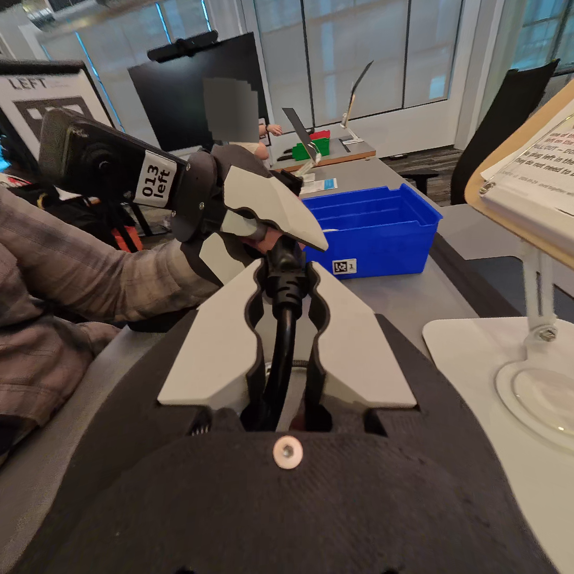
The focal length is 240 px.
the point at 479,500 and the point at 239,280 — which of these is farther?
the point at 239,280

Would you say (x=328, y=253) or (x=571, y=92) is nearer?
(x=571, y=92)

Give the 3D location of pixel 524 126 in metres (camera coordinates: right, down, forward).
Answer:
(0.229, -0.155, 0.232)

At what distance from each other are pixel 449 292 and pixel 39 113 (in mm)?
1020

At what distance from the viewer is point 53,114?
13.0 centimetres

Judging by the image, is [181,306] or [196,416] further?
[181,306]

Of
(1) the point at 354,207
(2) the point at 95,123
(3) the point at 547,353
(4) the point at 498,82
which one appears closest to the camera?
(2) the point at 95,123

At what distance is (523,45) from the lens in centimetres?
353.5

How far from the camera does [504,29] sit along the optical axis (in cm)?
336.3

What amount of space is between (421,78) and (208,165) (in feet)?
18.25

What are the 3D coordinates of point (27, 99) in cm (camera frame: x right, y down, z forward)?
(-64.2, -46.4, 59.7)

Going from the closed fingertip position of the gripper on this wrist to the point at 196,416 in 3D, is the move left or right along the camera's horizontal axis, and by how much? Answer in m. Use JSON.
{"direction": "left", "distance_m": 0.023}

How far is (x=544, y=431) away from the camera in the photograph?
0.659 feet

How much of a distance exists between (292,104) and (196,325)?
5.33m

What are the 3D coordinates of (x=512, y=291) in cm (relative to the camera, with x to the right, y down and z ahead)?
(32.4, 0.7, 34.5)

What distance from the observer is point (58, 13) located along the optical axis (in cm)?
322.8

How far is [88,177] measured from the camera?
148mm

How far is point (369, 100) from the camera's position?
13.739 feet

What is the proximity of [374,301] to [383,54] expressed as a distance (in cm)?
529.7

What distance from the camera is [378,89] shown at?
4.10 meters

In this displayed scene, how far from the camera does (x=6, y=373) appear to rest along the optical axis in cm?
28.0

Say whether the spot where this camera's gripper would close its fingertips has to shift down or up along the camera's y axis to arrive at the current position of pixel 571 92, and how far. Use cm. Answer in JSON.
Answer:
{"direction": "up", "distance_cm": 15.4}

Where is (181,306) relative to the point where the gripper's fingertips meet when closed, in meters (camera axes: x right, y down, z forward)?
(-0.177, 0.048, 0.251)

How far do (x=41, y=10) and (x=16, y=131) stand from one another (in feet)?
16.78

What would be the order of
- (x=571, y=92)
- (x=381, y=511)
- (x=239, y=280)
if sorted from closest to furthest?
(x=381, y=511) < (x=239, y=280) < (x=571, y=92)

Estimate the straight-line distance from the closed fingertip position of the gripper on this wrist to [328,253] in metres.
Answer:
0.27

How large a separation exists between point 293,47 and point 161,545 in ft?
17.97
